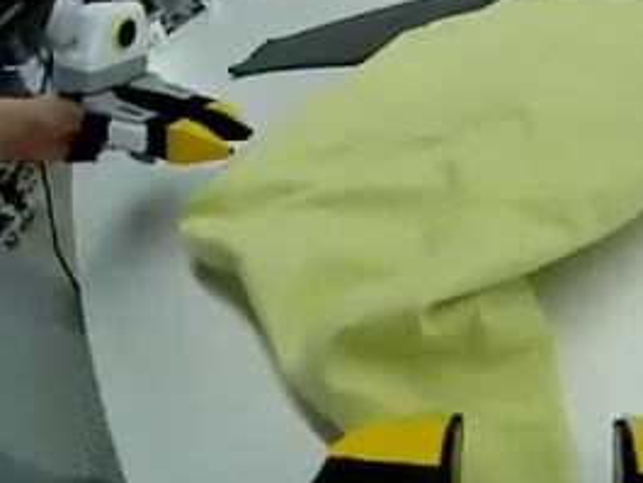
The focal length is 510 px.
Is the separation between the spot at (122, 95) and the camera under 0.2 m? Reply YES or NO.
NO

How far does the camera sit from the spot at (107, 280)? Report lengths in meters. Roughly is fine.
The spot at (107, 280) appears at a camera distance of 0.39 m.

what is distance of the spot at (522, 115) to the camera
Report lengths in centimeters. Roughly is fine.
The distance from the camera to the spot at (522, 115) is 24 cm.

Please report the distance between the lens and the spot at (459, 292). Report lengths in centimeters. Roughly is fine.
Looking through the camera, the spot at (459, 292) is about 15 cm away.

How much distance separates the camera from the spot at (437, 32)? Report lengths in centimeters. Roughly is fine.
From the viewpoint of this photo, the spot at (437, 32) is 35 cm away.

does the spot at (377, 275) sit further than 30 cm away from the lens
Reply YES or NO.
NO

